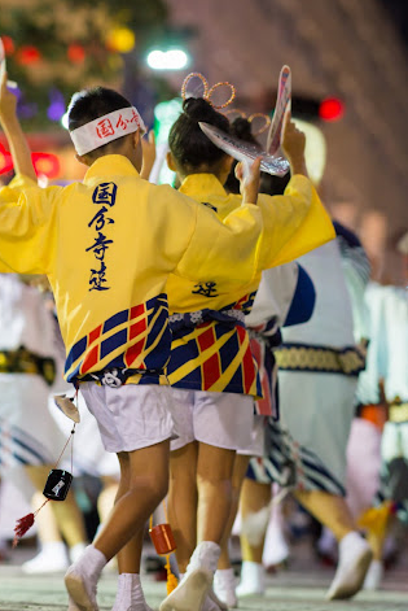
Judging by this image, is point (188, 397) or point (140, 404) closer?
point (140, 404)

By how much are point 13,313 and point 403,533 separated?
9193 mm

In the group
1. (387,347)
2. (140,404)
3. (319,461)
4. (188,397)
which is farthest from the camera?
(387,347)

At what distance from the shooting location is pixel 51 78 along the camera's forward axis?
79.7ft

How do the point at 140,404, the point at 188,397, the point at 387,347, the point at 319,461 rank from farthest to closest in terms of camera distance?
the point at 387,347, the point at 319,461, the point at 188,397, the point at 140,404

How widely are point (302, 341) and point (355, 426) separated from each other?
5.36m

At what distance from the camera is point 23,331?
45.9 feet

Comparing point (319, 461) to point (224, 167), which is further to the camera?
point (319, 461)

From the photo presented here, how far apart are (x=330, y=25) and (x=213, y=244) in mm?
67927

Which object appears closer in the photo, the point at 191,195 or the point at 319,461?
the point at 191,195

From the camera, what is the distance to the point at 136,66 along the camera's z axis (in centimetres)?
2253

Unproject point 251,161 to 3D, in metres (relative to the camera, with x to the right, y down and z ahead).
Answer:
(0.16, -0.47, 8.41)

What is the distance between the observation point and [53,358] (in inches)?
575

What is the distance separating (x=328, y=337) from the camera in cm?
1216

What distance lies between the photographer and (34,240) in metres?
7.98

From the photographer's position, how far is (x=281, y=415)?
12.1 metres

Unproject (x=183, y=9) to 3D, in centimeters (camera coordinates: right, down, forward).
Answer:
(-39, -554, 4823)

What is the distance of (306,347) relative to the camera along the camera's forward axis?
1215 cm

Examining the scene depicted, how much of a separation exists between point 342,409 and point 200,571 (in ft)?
13.1

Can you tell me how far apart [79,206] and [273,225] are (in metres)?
0.94

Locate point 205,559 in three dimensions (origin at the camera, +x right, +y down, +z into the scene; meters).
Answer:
(0.00, 0.82, 8.30)

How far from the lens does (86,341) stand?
25.3ft

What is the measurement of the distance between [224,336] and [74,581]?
2.03 meters
